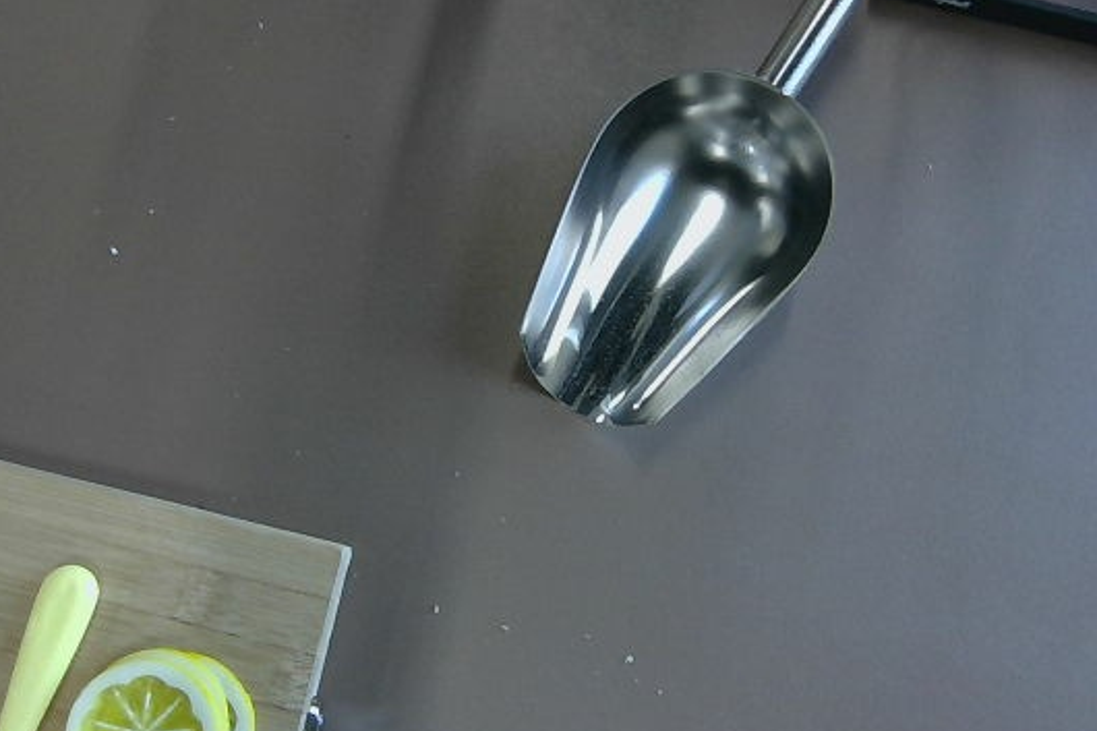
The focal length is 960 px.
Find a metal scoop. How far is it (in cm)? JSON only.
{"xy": [700, 199], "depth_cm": 39.2}
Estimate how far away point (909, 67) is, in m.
0.422
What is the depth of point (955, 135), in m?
0.418
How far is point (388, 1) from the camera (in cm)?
42.9
